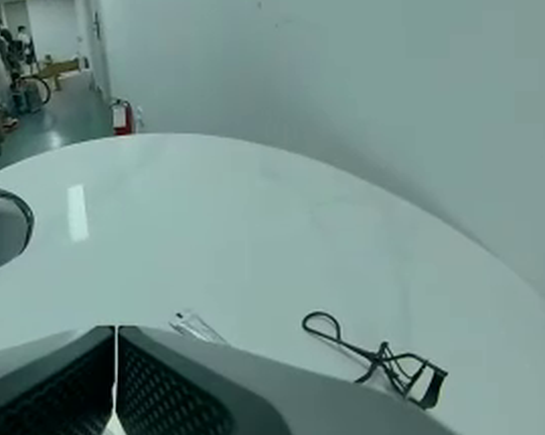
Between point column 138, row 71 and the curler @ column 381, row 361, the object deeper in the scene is point column 138, row 71.
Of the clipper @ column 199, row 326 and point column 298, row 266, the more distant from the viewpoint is point column 298, row 266.
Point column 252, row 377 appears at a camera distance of 8.0 cm.
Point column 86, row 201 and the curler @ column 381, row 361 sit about 32.3 cm from each other.
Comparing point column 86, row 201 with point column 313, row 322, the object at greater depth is point column 86, row 201.
